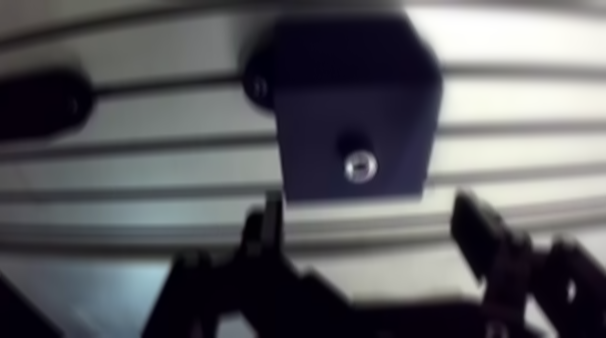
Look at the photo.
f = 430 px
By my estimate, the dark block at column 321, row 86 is 17.9 centimeters from the camera.
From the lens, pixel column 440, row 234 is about 37.3 centimeters away.
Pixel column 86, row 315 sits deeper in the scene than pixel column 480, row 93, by 20.4 centimeters.
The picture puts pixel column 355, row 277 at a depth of 40.0 centimeters.
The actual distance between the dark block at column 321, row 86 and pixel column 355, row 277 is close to 26.5 centimeters.
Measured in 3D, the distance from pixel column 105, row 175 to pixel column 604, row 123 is 40.6 centimeters.
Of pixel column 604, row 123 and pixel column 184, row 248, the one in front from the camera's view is pixel column 604, row 123.
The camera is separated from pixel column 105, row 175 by 30.9 centimeters.
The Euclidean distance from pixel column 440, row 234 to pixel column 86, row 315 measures 42.9 centimeters.
